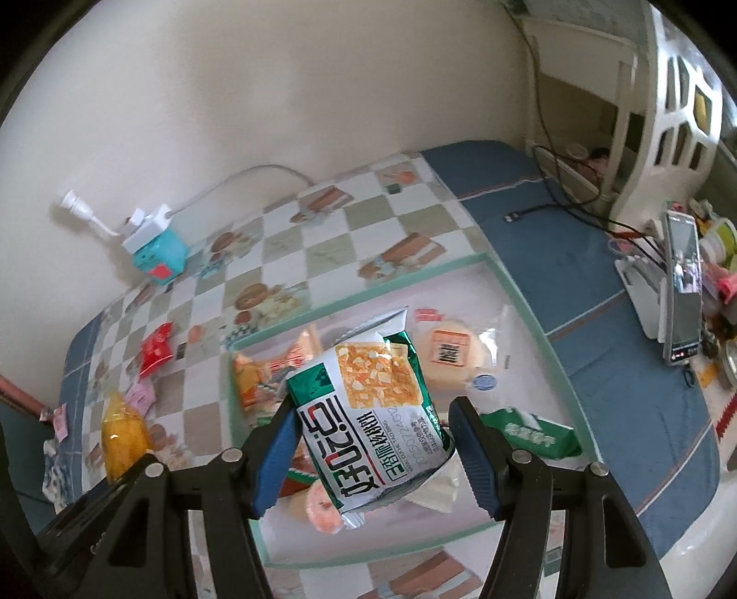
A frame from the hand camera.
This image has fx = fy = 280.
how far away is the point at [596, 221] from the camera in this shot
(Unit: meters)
0.288

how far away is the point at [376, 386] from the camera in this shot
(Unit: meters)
0.103

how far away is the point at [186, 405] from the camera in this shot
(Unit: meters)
0.289

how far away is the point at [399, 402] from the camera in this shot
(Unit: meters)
0.101

